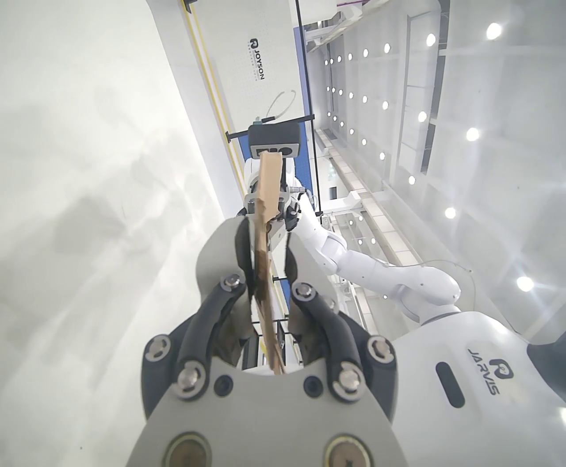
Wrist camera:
From the viewpoint of this photo, the carton at (x=265, y=199) is 13.2 cm away.
The distance between the lens and the point at (x=199, y=358) is 6.4 cm.
Out of the point at (x=327, y=28) and the point at (x=238, y=43), the one further from the camera is the point at (x=327, y=28).
